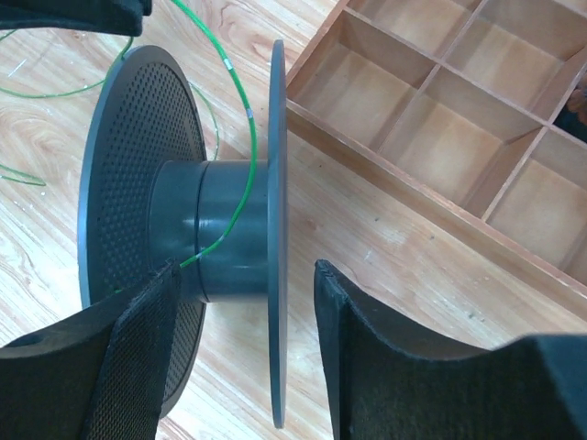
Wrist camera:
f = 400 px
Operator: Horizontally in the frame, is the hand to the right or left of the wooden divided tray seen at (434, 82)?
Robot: left
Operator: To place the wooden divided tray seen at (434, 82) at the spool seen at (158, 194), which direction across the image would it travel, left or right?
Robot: left
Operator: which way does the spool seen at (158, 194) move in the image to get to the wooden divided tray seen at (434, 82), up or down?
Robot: up
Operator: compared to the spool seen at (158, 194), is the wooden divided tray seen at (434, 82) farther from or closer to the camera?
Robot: farther
